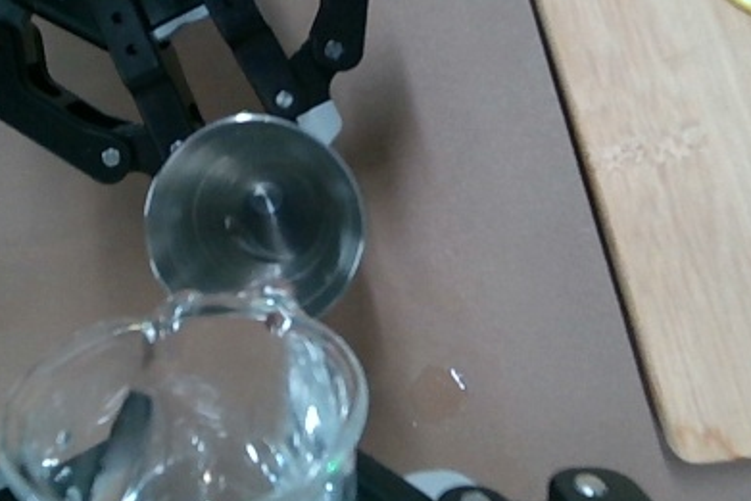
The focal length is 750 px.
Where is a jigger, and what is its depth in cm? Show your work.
Position in the image: (254, 217)
Opposite edges: (148, 192), (364, 227)
Size in pixels = sqrt((364 - 148)**2 + (227 - 192)**2) = 219 px
True size ~ 5.1 cm
Distance from the camera = focal length * true size / size in pixels = 750 * 5.1 / 219 = 17.5 cm
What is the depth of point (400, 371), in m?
0.262
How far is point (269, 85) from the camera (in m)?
0.189
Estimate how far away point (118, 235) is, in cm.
31.9
